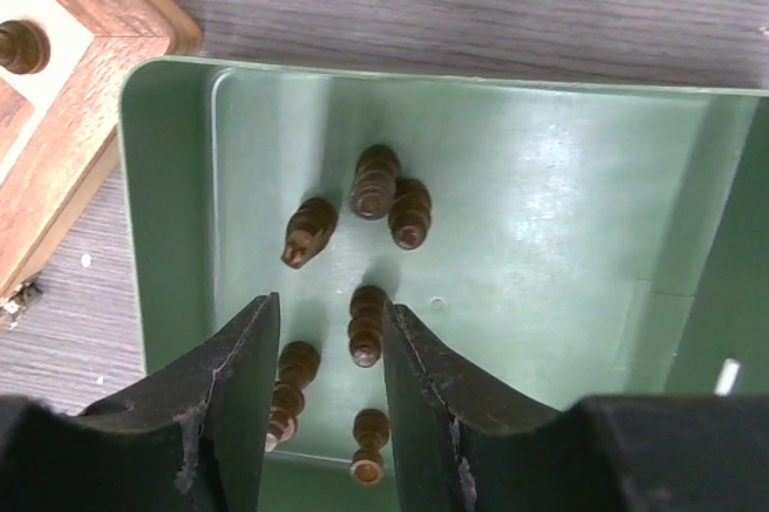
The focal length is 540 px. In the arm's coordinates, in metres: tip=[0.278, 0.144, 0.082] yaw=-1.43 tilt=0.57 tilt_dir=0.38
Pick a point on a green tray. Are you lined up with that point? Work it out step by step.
Green tray: at (598, 254)
Going straight down, the gripper lands at: (357, 244)
Error right in the image ≈ 0.091 m
Error up in the image ≈ 0.000 m
Image right, in the arm's axes = (cos(yaw), sin(yaw)) = (cos(-1.43), sin(-1.43)) = (0.140, -0.990)
Image up, in the arm's axes = (-sin(yaw), cos(yaw)) = (0.990, 0.140)
Move = error right × image right + error up × image up = 0.091 × (0.140, -0.990) + 0.000 × (0.990, 0.140) = (0.013, -0.090) m
Goal = tip + move = (0.278, 0.144) + (0.013, -0.090) = (0.291, 0.054) m
Distance to move = √(0.013² + (-0.090)²) = 0.091 m
Lined up (within 0.02 m)? 0.091 ≥ 0.02, so no
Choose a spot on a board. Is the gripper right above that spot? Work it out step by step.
Board: at (4, 154)
Going straight down, the gripper lands at: (357, 244)
Error right in the image ≈ -0.125 m
Error up in the image ≈ 0.036 m
Image right, in the arm's axes = (cos(yaw), sin(yaw)) = (cos(-1.43), sin(-1.43)) = (0.140, -0.990)
Image up, in the arm's axes = (-sin(yaw), cos(yaw)) = (0.990, 0.140)
Move = error right × image right + error up × image up = -0.125 × (0.140, -0.990) + 0.036 × (0.990, 0.140) = (0.018, 0.129) m
Goal = tip + move = (0.278, 0.144) + (0.018, 0.129) = (0.296, 0.273) m
Distance to move = √(0.018² + 0.129²) = 0.130 m
Lined up (within 0.02 m)? 0.130 ≥ 0.02, so no
